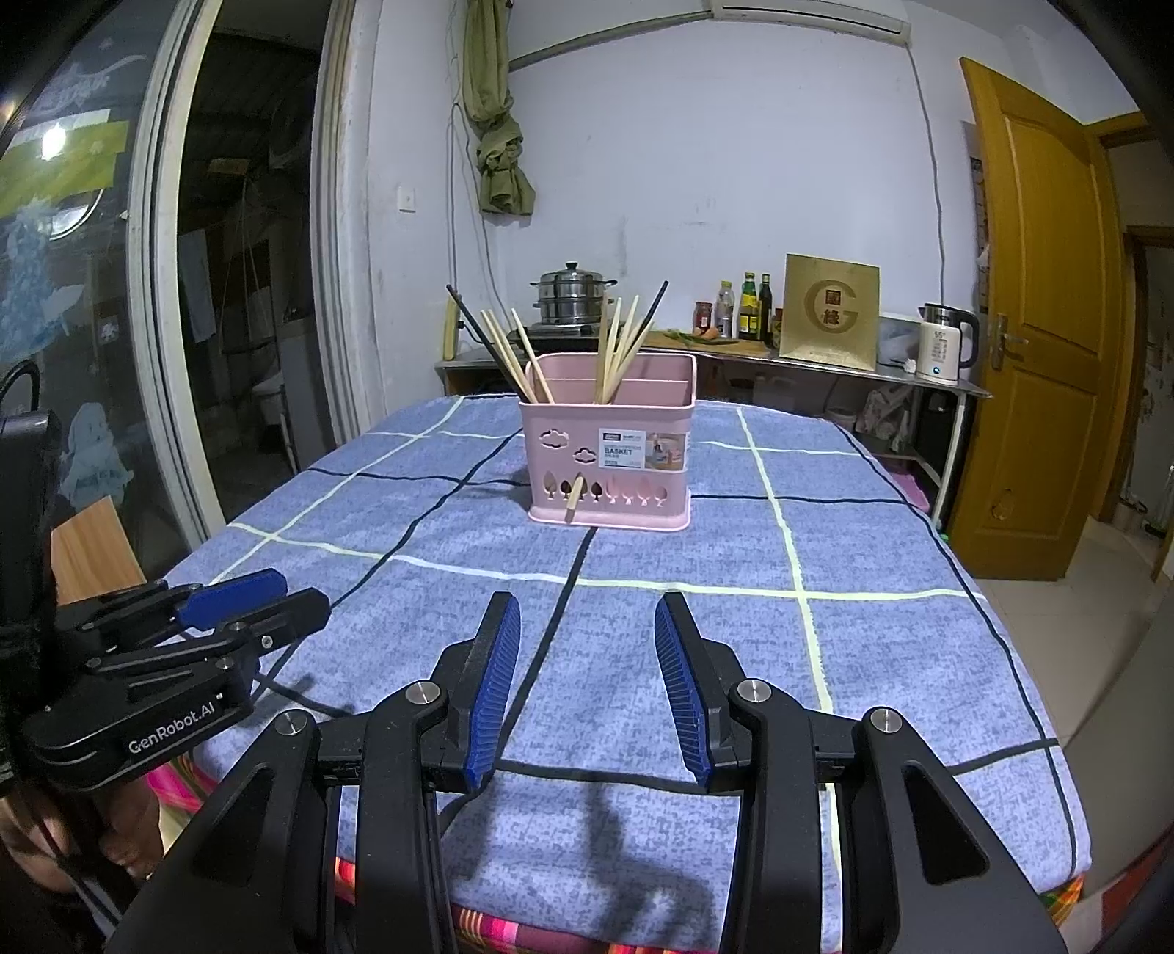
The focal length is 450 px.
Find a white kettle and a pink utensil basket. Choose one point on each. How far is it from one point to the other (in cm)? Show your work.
White kettle: pixel (939, 356), depth ≈ 97.9 cm
Pink utensil basket: pixel (629, 448), depth ≈ 36.9 cm
Difference in the image plane ≈ 107.4 cm
Depth difference = 97.9 - 36.9 = 61.0 cm
Straight-line distance = √(difference in the image plane² + depth difference²) = √(107.4² + 61.0²) = 123.5 cm
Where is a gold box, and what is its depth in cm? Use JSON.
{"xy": [829, 299], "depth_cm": 104.8}
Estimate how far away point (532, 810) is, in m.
0.17
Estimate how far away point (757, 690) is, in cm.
7.8
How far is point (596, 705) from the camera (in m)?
0.22
